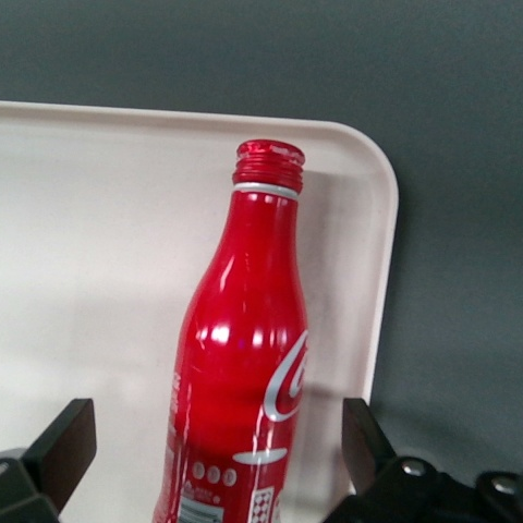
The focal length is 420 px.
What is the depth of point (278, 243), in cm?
16.8
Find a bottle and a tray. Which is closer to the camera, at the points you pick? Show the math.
Bottle: pixel (241, 348), depth ≈ 15.6 cm
Tray: pixel (28, 313), depth ≈ 22.7 cm
Comparison: 15.6 < 22.7
Answer: bottle
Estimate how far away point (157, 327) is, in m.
0.21
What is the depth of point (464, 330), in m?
0.18
